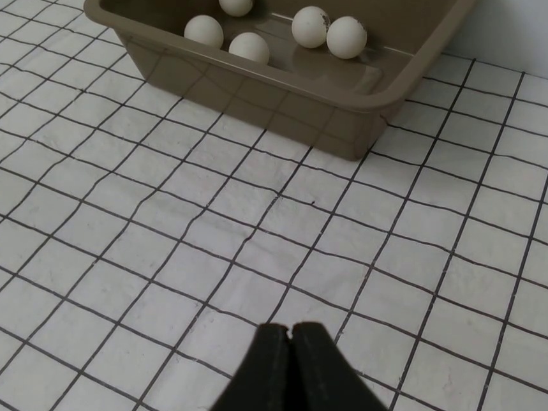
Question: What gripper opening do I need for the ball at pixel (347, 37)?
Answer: Around 3.9 cm across.

